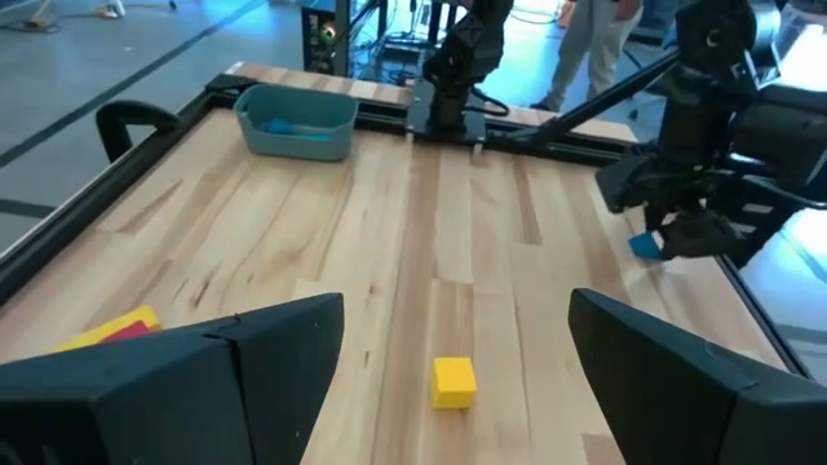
In the camera image, the yellow cube at (452, 385) is present on which side of the yellow block at (142, 314): left or right?
right
If you nudge a selection box from the yellow cube at (452, 385) to the yellow block at (142, 314) on this image using arrow keys, do you press left or right?
left
